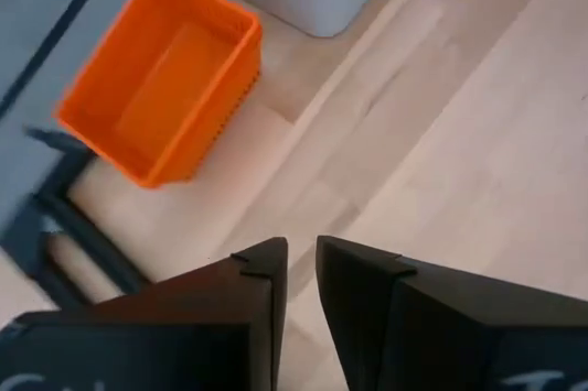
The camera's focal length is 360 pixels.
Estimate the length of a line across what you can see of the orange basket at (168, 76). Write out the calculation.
Actual size ≈ 12.6 cm
Edge pixels: (105, 39), (227, 120)
Apparent size = sqrt((227 - 105)^2 + (120 - 39)^2) = 146 px
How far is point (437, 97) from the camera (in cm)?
30.0
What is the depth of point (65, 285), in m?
0.33
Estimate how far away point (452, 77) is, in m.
0.30
